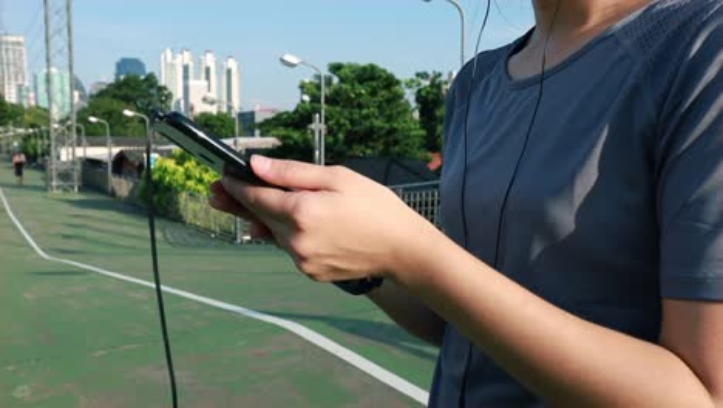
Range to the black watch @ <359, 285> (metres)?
0.870 m.
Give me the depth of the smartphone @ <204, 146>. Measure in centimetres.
86.2 cm.
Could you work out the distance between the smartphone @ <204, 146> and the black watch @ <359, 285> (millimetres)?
180 mm.
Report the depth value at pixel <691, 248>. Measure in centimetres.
84.0 cm.
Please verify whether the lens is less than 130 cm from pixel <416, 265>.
Yep.
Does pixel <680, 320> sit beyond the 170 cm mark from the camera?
Nope.
